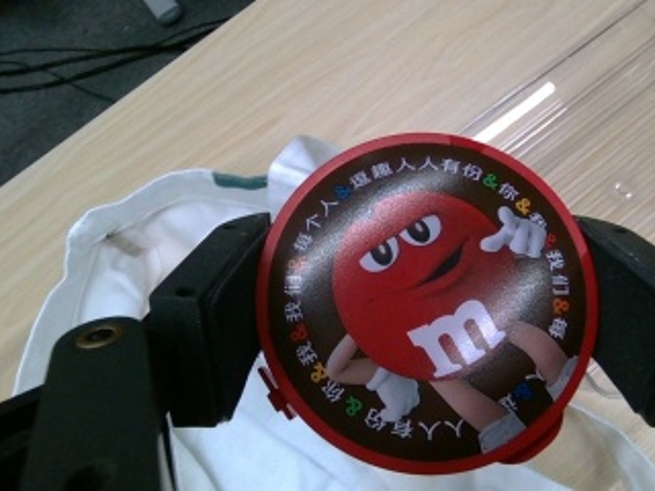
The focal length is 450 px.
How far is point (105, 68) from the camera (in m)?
1.215
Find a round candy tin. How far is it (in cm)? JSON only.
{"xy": [428, 279], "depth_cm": 8.0}
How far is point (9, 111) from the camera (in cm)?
120.0
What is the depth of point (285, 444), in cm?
28.6
